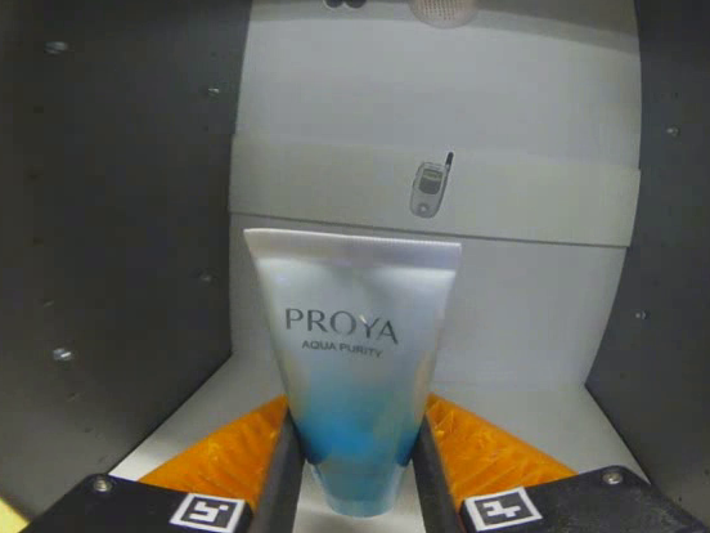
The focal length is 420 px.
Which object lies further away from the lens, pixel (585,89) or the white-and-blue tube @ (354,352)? pixel (585,89)
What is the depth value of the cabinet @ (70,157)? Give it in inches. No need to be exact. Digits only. 6
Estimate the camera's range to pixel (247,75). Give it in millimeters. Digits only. 312
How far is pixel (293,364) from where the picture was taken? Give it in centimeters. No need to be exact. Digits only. 10
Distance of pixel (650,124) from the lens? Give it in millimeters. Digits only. 256
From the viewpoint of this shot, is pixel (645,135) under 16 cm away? No.
